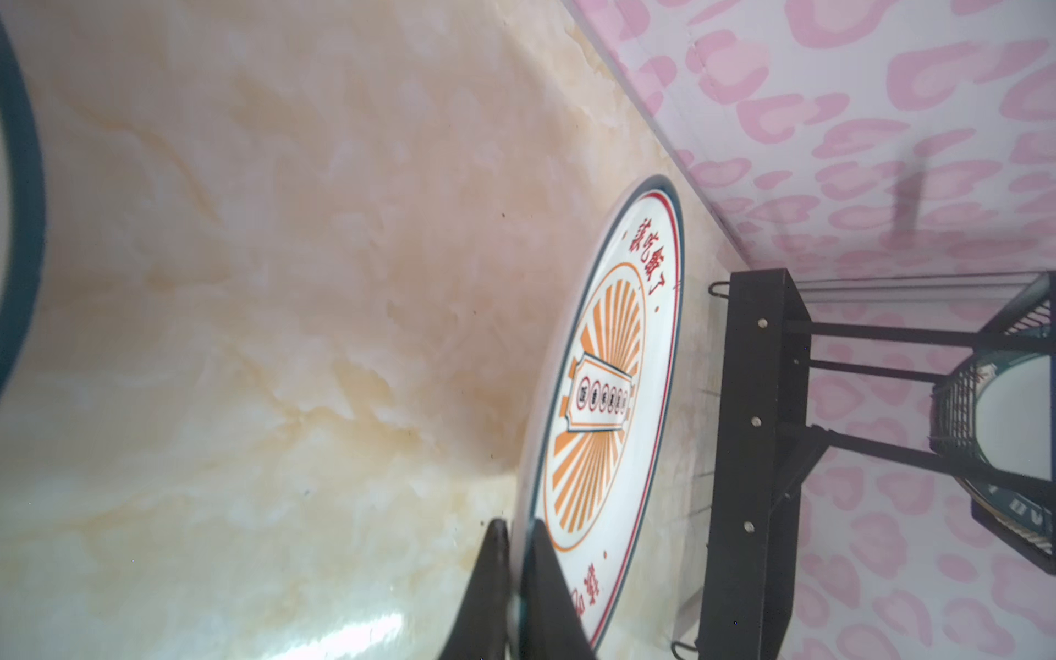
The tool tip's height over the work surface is 77mm.
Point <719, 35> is 53mm above the work surface.
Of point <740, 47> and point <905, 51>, point <905, 51> is higher.
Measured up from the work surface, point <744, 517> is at 56mm.
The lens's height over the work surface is 141mm.
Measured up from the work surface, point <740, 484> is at 50mm.
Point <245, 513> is 0mm above the work surface.
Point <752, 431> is 56mm above the work surface.
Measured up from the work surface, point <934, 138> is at 171mm.
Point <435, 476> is 0mm above the work surface.
